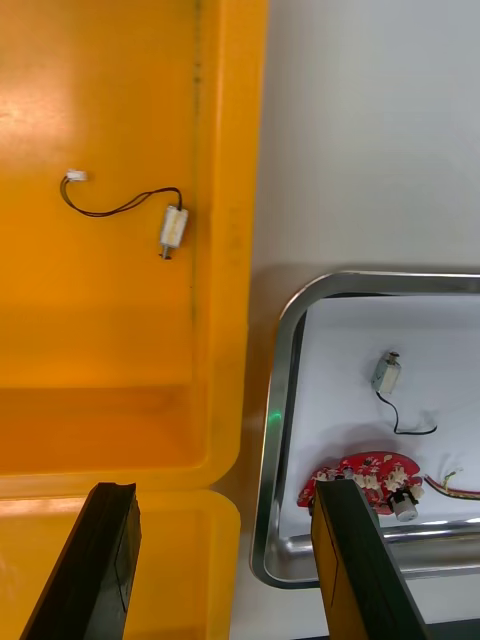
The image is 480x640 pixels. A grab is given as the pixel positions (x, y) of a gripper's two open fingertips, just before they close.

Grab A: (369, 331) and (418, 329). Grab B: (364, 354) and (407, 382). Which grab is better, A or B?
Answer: B

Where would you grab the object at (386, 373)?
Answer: [[363, 365], [405, 374]]

